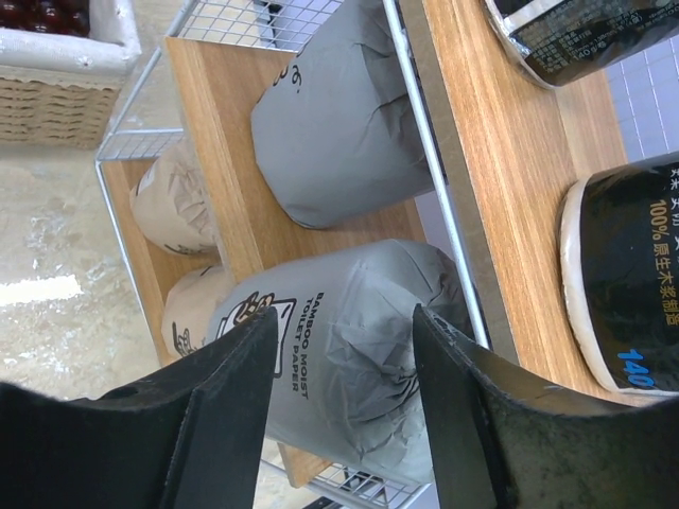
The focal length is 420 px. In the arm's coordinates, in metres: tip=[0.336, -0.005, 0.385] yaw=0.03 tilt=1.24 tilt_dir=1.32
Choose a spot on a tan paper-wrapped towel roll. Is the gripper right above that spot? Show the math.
Tan paper-wrapped towel roll: at (168, 204)
Going straight down, the gripper lands at: (332, 313)
Offset right in the image ≈ -0.004 m
Offset up in the image ≈ 0.121 m
Image right, in the arm's axes = (cos(yaw), sin(yaw)) = (cos(0.03), sin(0.03)) = (1.000, 0.030)
Image up, in the arm's axes = (-sin(yaw), cos(yaw)) = (-0.030, 1.000)
Move = offset right * image right + offset up * image up = -0.004 * (1.000, 0.030) + 0.121 * (-0.030, 1.000) = (-0.008, 0.121) m
Goal = tip + move = (0.336, -0.005) + (-0.008, 0.121) = (0.328, 0.116) m
Distance to move = sqrt((-0.008)^2 + 0.121^2) = 0.121 m
Lined up (within 0.02 m)? 0.121 >= 0.02, so no
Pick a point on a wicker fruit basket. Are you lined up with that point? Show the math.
Wicker fruit basket: at (62, 82)
Going straight down, the gripper lands at: (332, 313)
Offset right in the image ≈ -0.096 m
Offset up in the image ≈ 0.182 m
Image right, in the arm's axes = (cos(yaw), sin(yaw)) = (cos(0.03), sin(0.03)) = (1.000, 0.030)
Image up, in the arm's axes = (-sin(yaw), cos(yaw)) = (-0.030, 1.000)
Move = offset right * image right + offset up * image up = -0.096 * (1.000, 0.030) + 0.182 * (-0.030, 1.000) = (-0.101, 0.179) m
Goal = tip + move = (0.336, -0.005) + (-0.101, 0.179) = (0.235, 0.174) m
Distance to move = sqrt((-0.101)^2 + 0.179^2) = 0.206 m
Lined up (within 0.02 m)? 0.206 >= 0.02, so no
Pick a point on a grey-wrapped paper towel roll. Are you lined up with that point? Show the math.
Grey-wrapped paper towel roll: at (341, 154)
Going straight down, the gripper lands at: (332, 313)
Offset right in the image ≈ 0.028 m
Offset up in the image ≈ 0.088 m
Image right, in the arm's axes = (cos(yaw), sin(yaw)) = (cos(0.03), sin(0.03)) = (1.000, 0.030)
Image up, in the arm's axes = (-sin(yaw), cos(yaw)) = (-0.030, 1.000)
Move = offset right * image right + offset up * image up = 0.028 * (1.000, 0.030) + 0.088 * (-0.030, 1.000) = (0.025, 0.089) m
Goal = tip + move = (0.336, -0.005) + (0.025, 0.089) = (0.361, 0.084) m
Distance to move = sqrt(0.025^2 + 0.089^2) = 0.092 m
Lined up (within 0.02 m)? 0.092 >= 0.02, so no
